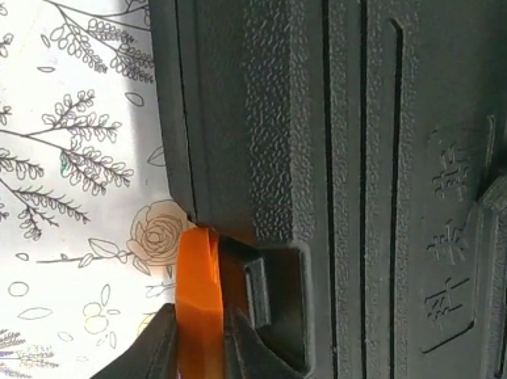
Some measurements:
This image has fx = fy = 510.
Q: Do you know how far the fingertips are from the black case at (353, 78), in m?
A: 0.076 meters
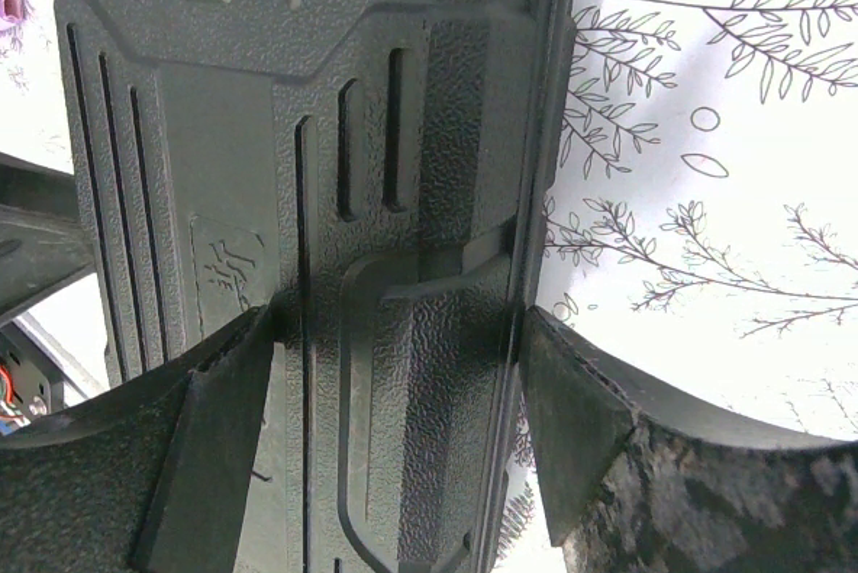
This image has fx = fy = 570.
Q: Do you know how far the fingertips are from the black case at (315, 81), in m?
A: 0.065 meters
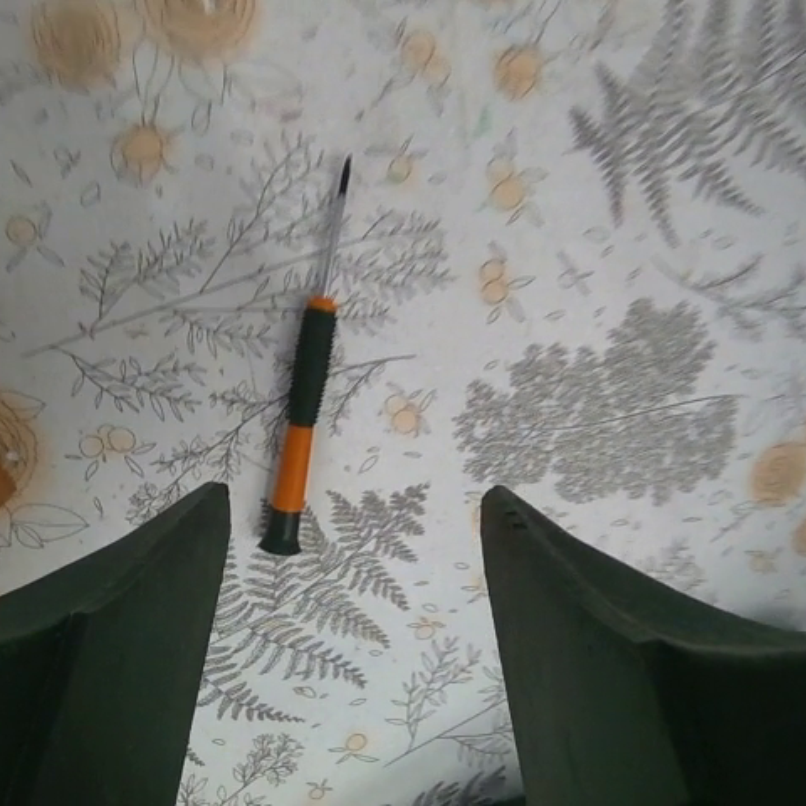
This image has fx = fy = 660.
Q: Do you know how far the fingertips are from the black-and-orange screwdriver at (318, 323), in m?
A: 0.096 meters
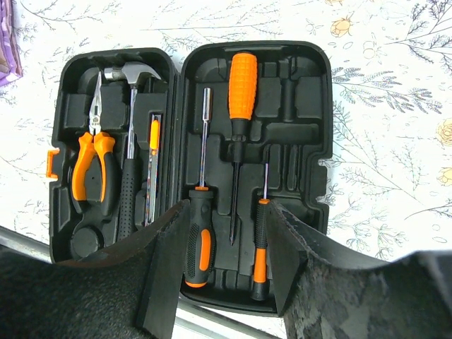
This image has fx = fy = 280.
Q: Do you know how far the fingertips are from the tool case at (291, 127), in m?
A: 0.151 meters
